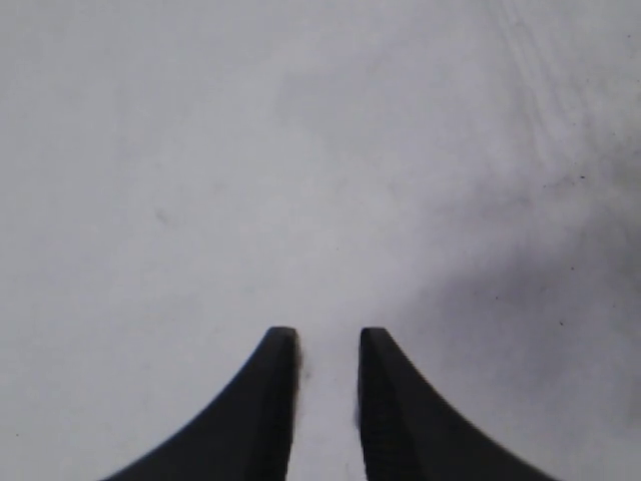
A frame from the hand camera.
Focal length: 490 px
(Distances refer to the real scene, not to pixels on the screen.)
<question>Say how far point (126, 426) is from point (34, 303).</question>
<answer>approximately 4.3 inches</answer>
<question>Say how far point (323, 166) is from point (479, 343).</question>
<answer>approximately 4.5 inches</answer>
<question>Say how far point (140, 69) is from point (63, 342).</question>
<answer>approximately 7.1 inches</answer>
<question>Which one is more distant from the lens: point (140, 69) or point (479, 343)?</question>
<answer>point (140, 69)</answer>
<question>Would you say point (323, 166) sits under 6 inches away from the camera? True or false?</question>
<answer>false</answer>
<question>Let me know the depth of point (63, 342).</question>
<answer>approximately 12.4 inches</answer>
